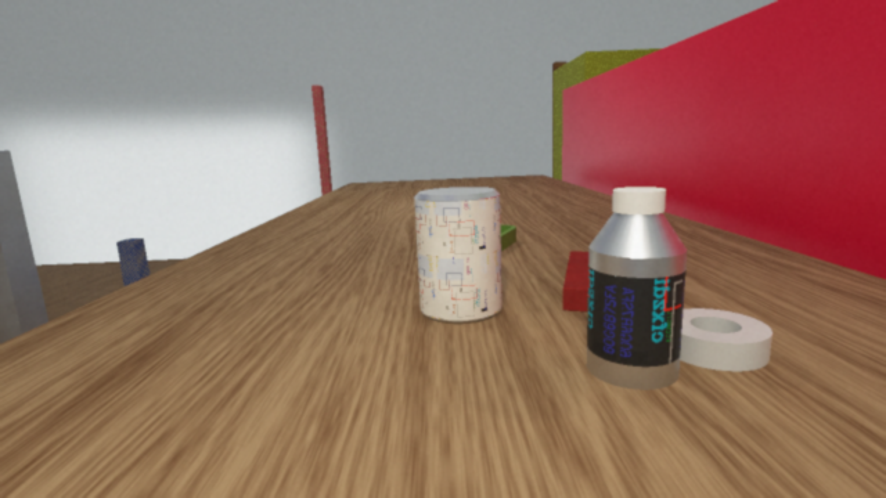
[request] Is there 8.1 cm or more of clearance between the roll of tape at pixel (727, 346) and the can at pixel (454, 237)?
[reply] yep
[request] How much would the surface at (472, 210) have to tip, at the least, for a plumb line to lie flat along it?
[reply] 0°
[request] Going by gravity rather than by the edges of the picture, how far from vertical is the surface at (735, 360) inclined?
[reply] 0°
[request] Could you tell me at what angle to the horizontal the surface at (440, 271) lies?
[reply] 90°
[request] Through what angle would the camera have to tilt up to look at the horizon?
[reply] 12°
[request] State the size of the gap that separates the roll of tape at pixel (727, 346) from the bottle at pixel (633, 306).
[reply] 0.9 cm
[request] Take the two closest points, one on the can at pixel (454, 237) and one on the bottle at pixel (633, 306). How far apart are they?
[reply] 10.1 cm
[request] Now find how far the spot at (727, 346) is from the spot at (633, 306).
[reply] 7.9 cm
